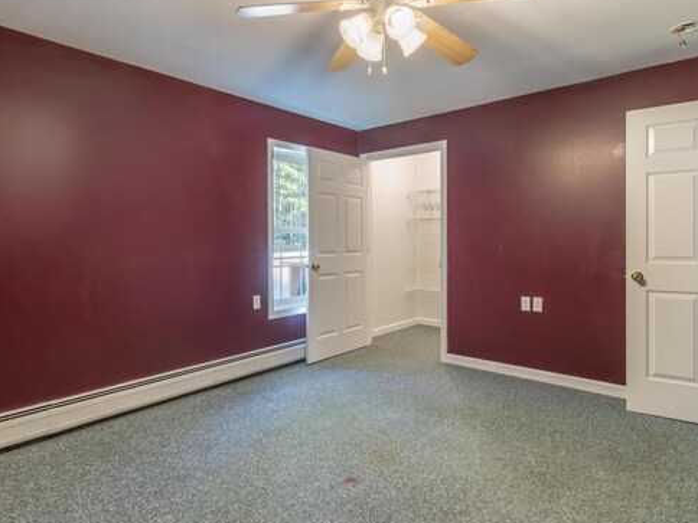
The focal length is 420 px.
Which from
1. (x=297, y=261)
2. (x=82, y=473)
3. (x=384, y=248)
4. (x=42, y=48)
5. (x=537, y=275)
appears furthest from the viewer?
(x=384, y=248)

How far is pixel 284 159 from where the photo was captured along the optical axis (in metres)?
4.04

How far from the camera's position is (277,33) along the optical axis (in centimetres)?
242

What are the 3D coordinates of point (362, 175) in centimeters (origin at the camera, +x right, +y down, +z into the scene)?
(14, -91, 444)

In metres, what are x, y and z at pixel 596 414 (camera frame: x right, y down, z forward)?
(1.63, 1.01, 2.80)

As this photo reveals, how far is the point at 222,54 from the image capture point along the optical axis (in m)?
2.70

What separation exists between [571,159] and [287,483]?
3026mm

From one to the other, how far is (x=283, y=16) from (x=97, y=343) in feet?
7.55

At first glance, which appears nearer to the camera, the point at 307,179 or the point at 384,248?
the point at 307,179

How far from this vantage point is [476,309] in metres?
3.84

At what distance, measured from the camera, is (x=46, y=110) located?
2515 millimetres

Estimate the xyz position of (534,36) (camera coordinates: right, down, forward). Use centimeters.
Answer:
(109, -133, 252)

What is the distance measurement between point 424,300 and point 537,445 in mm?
3353

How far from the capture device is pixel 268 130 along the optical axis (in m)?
3.74

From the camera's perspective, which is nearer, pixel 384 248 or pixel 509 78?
pixel 509 78

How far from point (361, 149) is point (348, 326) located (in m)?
1.93

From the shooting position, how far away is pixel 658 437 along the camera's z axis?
8.12 ft

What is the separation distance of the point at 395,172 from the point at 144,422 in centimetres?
398

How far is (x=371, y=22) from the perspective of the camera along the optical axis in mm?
1848

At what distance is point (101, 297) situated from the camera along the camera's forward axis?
276 centimetres

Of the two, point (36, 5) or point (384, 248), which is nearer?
point (36, 5)

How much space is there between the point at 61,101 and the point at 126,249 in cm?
98

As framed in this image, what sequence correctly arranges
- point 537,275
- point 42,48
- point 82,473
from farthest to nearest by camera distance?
point 537,275 → point 42,48 → point 82,473
